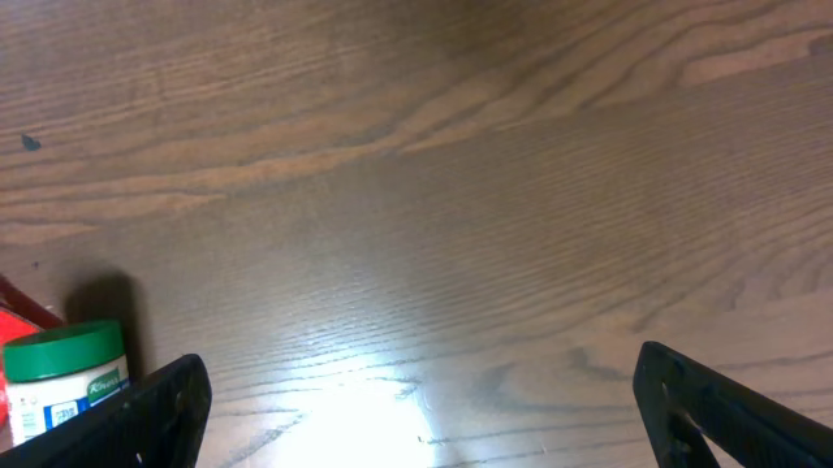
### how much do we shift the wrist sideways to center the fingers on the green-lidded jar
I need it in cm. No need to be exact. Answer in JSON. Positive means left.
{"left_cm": 23}

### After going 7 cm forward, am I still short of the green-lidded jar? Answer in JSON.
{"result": true}

